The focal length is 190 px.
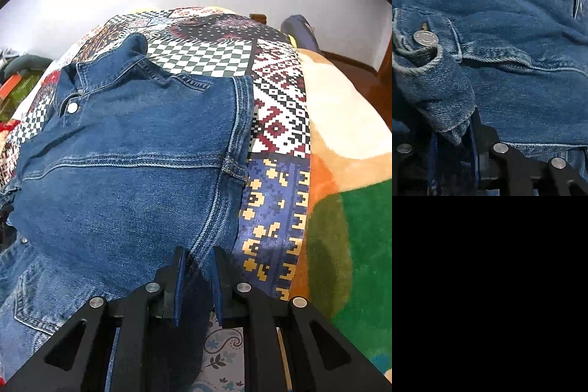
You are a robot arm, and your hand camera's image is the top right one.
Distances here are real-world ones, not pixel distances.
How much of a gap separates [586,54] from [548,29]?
7.6 cm

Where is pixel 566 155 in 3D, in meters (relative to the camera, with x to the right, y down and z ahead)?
(0.074, 0.056, 0.167)

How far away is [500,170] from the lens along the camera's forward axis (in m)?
0.077

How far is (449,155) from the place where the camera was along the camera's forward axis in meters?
0.117

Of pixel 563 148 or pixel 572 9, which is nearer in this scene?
pixel 563 148

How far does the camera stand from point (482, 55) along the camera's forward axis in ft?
0.454

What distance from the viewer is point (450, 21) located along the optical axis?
0.134 metres

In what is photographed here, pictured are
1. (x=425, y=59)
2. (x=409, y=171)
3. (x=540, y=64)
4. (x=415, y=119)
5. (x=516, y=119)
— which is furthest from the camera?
(x=540, y=64)

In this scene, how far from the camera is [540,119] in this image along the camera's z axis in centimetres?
15.7

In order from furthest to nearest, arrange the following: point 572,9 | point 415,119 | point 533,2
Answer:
point 572,9
point 533,2
point 415,119

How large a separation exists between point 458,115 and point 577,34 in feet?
0.656

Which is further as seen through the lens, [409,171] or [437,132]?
[437,132]

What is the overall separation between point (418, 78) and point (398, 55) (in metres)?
0.020

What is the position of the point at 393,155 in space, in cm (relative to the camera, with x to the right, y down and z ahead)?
(-3.9, 2.6, 7.0)

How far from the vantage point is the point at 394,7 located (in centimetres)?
12.8

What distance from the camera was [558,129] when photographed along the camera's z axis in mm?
163

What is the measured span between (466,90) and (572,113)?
4.82 inches

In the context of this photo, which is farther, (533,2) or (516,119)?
(533,2)

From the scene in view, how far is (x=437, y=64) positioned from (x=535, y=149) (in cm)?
10.8

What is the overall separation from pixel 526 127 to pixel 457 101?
0.243 ft

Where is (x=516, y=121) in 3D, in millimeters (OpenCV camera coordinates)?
(21, 18, 147)

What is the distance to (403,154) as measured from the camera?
73mm

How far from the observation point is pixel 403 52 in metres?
0.088
